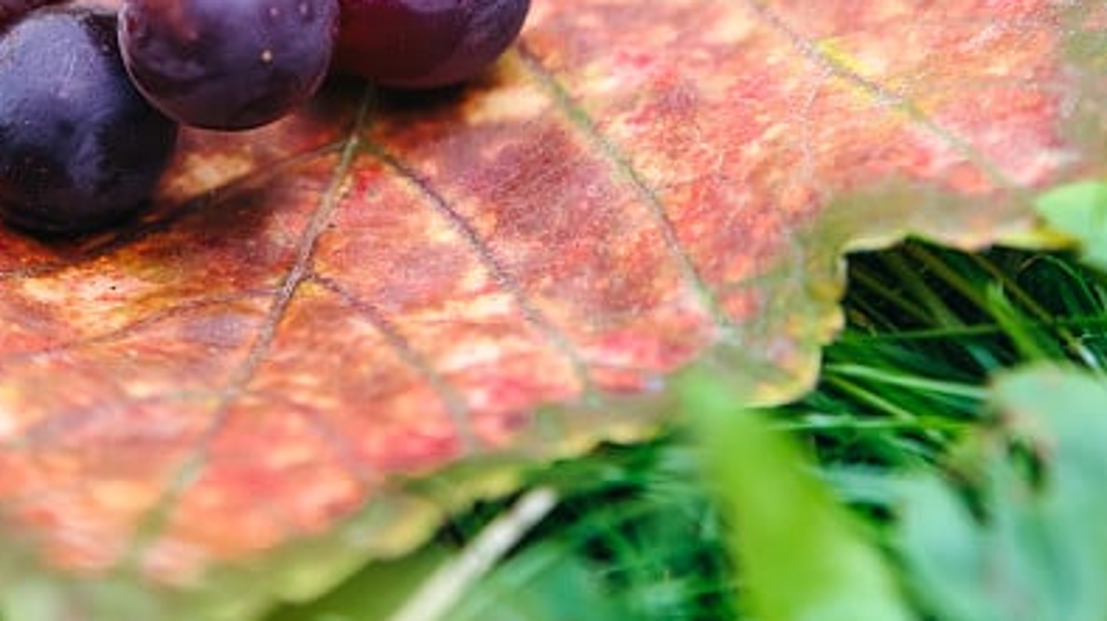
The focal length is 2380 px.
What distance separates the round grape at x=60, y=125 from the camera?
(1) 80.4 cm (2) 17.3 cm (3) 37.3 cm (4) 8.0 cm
(2) 17.3 cm
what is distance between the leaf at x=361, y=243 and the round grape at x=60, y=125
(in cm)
2.4 cm
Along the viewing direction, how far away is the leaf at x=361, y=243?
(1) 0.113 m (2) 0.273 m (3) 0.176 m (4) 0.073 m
(3) 0.176 m
